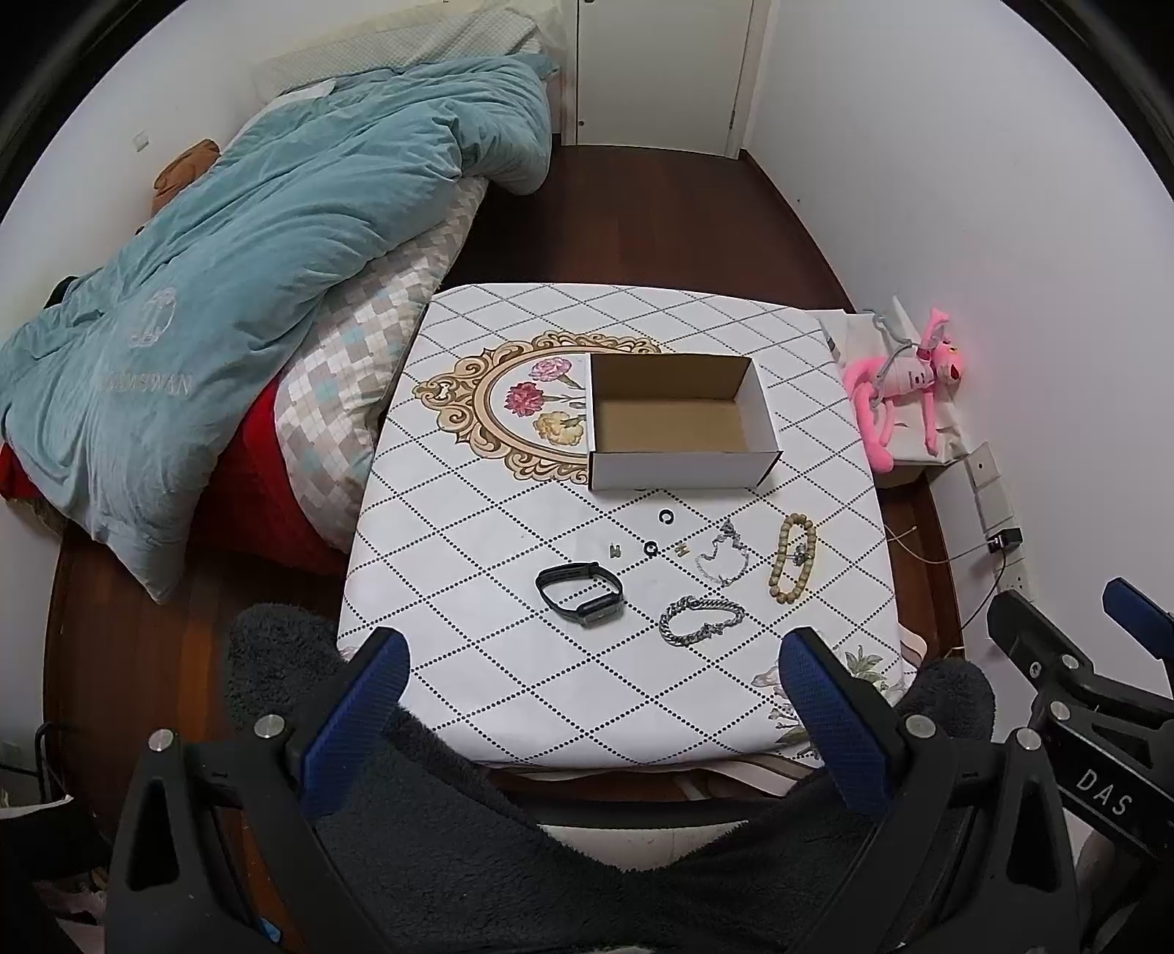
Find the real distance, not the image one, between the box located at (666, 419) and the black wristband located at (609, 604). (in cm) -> 21.8 cm.
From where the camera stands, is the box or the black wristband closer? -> The black wristband.
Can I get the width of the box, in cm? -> 19.2 cm.
